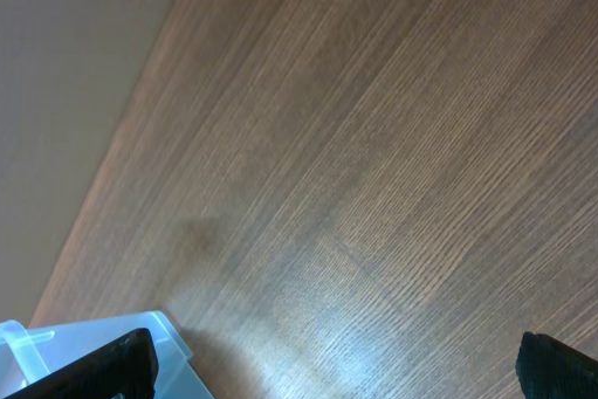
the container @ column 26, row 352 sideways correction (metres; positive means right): -0.243
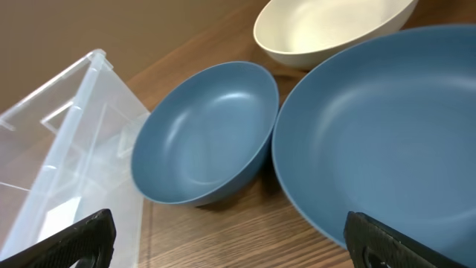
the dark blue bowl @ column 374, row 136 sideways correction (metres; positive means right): +0.129
